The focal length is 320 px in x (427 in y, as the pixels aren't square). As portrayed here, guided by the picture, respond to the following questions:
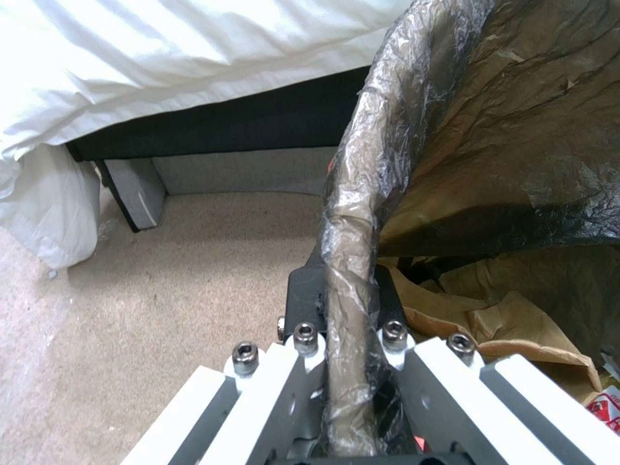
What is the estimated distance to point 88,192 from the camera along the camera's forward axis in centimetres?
78.8

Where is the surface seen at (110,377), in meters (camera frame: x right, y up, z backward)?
(-0.427, -0.231, -0.674)

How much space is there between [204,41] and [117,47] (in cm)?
13.7

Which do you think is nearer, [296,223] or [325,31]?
[325,31]

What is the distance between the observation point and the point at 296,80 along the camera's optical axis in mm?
536

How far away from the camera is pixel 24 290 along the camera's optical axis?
32.81 inches

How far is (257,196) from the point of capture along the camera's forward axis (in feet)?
3.048

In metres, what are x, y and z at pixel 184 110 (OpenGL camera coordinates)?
(-0.250, 0.187, -0.632)

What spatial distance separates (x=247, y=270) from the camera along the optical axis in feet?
2.599

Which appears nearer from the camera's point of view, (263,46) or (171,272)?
(263,46)

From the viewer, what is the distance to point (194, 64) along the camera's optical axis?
51.3 centimetres

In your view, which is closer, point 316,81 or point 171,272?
point 316,81

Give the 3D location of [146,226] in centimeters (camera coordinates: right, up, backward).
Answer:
(-46.5, 1.8, -90.2)

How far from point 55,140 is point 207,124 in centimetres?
27.6

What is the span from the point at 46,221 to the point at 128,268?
19.3 cm

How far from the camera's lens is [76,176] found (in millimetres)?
744

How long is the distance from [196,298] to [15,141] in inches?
15.78

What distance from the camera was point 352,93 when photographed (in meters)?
0.584

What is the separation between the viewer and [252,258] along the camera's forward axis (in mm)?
811

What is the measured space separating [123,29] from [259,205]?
481 mm

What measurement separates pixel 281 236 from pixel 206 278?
0.204 m
